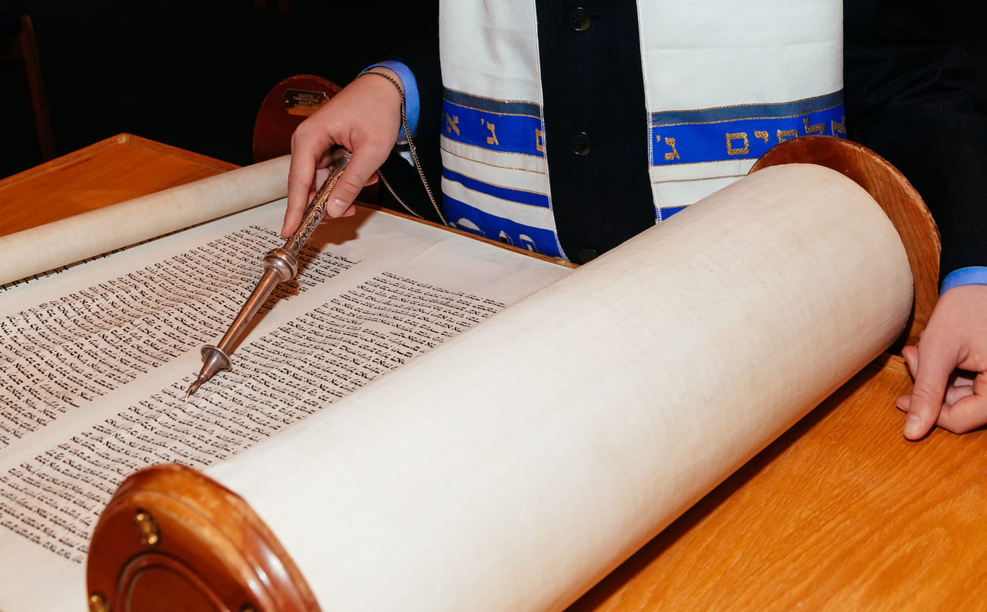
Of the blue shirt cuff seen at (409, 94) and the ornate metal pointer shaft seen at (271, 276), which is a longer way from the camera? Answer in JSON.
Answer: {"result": "blue shirt cuff"}
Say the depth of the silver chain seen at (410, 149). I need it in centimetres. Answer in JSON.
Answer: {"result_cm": 127.1}
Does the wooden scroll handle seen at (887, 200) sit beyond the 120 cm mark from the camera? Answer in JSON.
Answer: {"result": false}
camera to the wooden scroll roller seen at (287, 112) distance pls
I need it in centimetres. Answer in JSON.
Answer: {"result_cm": 128.4}
